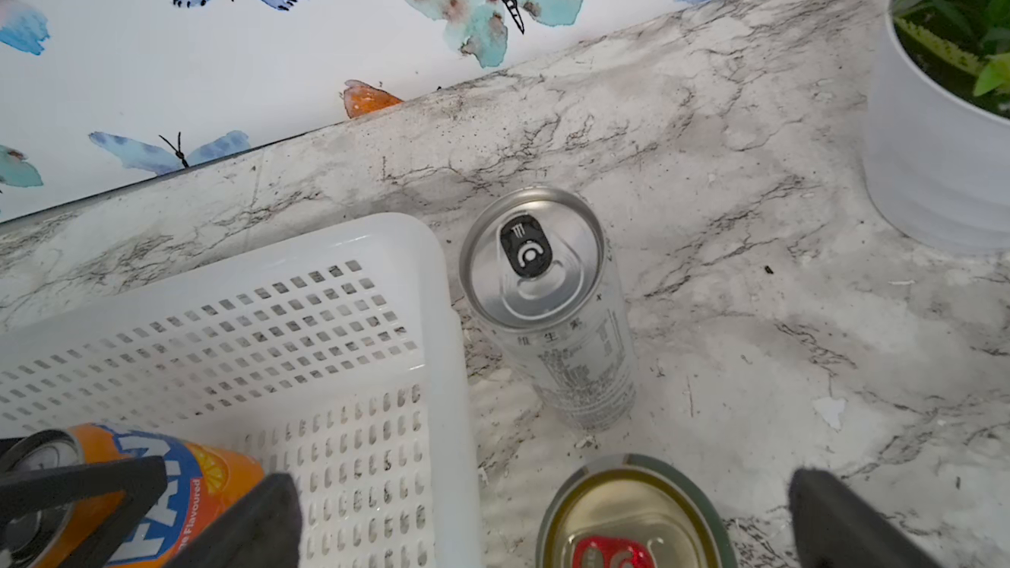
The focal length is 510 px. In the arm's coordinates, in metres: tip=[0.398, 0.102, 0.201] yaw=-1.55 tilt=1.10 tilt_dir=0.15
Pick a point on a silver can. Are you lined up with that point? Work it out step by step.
Silver can: pixel (536, 261)
Where the gripper would land if it went straight down: (595, 549)
Gap right in the image ≈ -0.010 m
Gap up in the image ≈ 0.078 m
Image right, in the arm's axes = (cos(yaw), sin(yaw)) = (cos(-1.55), sin(-1.55)) = (0.021, -1.000)
Image up, in the arm's axes = (-sin(yaw), cos(yaw)) = (1.000, 0.021)
Move = gap right · image right + gap up · image up = -0.010 · (0.021, -1.000) + 0.078 · (1.000, 0.021) = (0.078, 0.012) m
Goal = tip + move = (0.398, 0.102) + (0.078, 0.012) = (0.476, 0.114) m
Distance to move = √(0.078² + 0.012²) = 0.079 m
Lined up (within 0.02 m)? 0.079 ≥ 0.02, so no
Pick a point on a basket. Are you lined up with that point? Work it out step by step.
Basket: pixel (288, 356)
Where the gripper would land if it went straight down: (595, 549)
Gap right in the image ≈ -0.187 m
Gap up in the image ≈ 0.099 m
Image right, in the arm's axes = (cos(yaw), sin(yaw)) = (cos(-1.55), sin(-1.55)) = (0.021, -1.000)
Image up, in the arm's axes = (-sin(yaw), cos(yaw)) = (1.000, 0.021)
Move = gap right · image right + gap up · image up = -0.187 · (0.021, -1.000) + 0.099 · (1.000, 0.021) = (0.095, 0.189) m
Goal = tip + move = (0.398, 0.102) + (0.095, 0.189) = (0.493, 0.291) m
Distance to move = √(0.095² + 0.189²) = 0.212 m
Lined up (within 0.02 m)? 0.212 ≥ 0.02, so no
